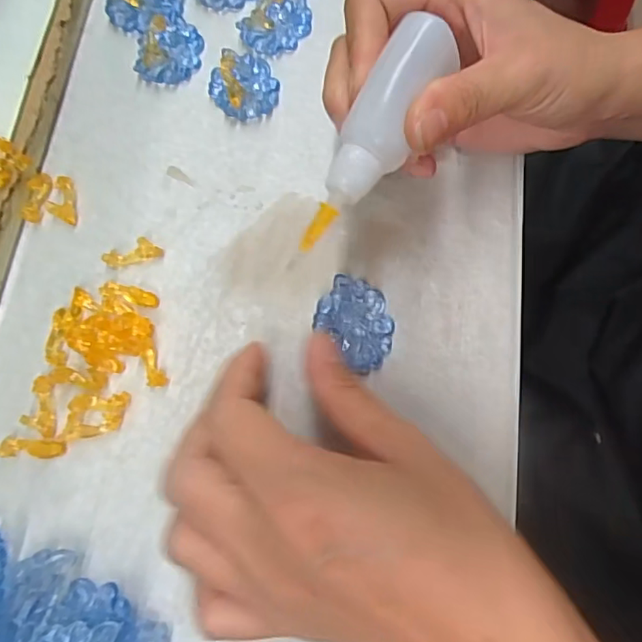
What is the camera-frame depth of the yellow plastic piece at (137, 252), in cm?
23.4
